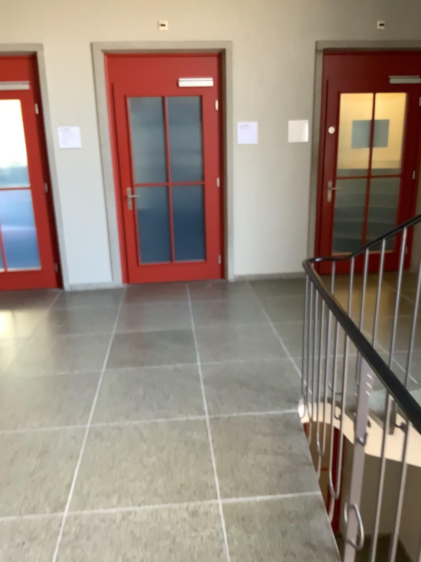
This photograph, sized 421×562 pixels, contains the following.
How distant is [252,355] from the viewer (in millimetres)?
3566

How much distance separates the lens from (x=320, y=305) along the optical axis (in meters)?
2.32

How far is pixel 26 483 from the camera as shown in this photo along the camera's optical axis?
2293 millimetres

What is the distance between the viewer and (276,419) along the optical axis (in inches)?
109

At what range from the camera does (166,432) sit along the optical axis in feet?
8.69

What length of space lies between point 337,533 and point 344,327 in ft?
2.84

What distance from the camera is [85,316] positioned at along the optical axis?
173 inches

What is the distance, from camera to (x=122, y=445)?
2.55 m

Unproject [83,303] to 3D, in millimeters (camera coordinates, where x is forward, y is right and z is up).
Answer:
(4770, -1268, -282)

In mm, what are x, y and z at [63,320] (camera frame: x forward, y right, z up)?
(4297, -1321, -413)

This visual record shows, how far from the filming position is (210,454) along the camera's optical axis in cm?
246

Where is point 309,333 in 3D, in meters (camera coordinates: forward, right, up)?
(2.36, 0.49, -0.29)

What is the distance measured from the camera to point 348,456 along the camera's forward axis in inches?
69.1

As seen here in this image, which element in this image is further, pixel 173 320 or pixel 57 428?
pixel 173 320

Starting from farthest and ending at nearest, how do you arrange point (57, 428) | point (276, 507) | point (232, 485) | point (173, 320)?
point (173, 320), point (57, 428), point (232, 485), point (276, 507)

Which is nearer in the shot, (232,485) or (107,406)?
(232,485)

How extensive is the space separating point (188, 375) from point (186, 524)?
131 cm

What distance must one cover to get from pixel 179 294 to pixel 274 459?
8.98 feet

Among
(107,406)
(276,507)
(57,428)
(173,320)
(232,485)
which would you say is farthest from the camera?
(173,320)

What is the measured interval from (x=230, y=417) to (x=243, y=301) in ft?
6.66

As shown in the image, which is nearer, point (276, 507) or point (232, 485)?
point (276, 507)

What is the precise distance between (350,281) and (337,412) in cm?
140

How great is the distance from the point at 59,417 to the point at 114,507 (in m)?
0.84
